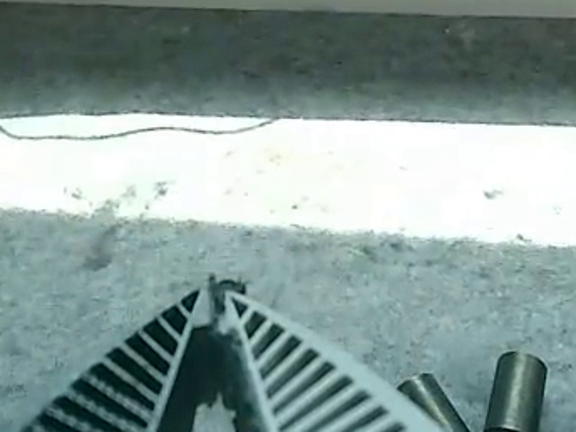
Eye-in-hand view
1. How far does the camera sit from pixel (390, 235)?
A) 347 mm
B) 668 mm
A) 347 mm
2. Find the distance between pixel (529, 337) and the camera.
A) 309 mm
B) 530 mm
C) 180 mm
D) 909 mm
A) 309 mm
3. In this picture, how far from the camera is pixel (364, 59)?
A) 452 mm
B) 209 mm
C) 980 mm
D) 2122 mm
A) 452 mm
4. Pixel (540, 372) or pixel (452, 226), which one's closer?
A) pixel (540, 372)
B) pixel (452, 226)
A) pixel (540, 372)
5. Camera distance of pixel (64, 241)?
A) 336 mm
B) 173 mm
C) 652 mm
D) 89 mm
A) 336 mm
6. What's the range from the camera to pixel (406, 203)?
A) 189 mm
B) 363 mm
B) 363 mm
